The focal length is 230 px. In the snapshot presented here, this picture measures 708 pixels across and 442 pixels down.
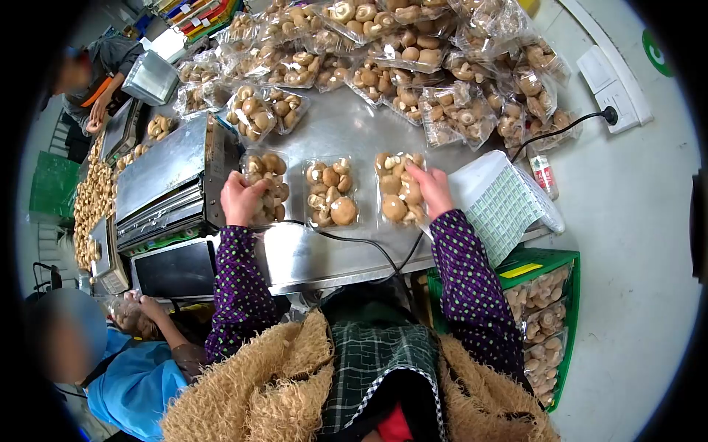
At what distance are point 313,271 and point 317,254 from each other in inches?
1.76

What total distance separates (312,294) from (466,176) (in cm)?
109.7

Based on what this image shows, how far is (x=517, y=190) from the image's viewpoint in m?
0.461

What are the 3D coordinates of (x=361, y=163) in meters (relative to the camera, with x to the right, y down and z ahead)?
(-0.002, -0.156, 0.544)

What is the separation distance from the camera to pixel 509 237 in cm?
47.3

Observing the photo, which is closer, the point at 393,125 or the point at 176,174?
the point at 176,174

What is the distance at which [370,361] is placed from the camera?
0.222m

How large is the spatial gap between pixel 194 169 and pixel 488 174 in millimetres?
661

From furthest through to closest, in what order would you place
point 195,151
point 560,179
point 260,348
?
point 560,179 → point 195,151 → point 260,348

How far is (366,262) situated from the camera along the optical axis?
0.536 meters

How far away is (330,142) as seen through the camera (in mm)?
554

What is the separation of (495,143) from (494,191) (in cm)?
17.9

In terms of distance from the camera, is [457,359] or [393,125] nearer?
[457,359]

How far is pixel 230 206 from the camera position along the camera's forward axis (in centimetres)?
35.2

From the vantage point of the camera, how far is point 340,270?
53.3cm

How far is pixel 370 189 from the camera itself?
1.746ft

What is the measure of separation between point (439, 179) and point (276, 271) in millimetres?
517

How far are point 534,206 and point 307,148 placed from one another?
24.14 inches

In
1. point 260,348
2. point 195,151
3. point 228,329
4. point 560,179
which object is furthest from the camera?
point 560,179

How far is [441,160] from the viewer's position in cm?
56.1

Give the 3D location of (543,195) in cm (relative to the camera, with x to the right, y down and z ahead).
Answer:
(46.4, -8.0, 44.0)

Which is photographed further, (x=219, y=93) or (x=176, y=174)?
(x=219, y=93)

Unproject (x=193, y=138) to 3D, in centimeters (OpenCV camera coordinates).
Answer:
(-39.4, -20.8, 39.2)
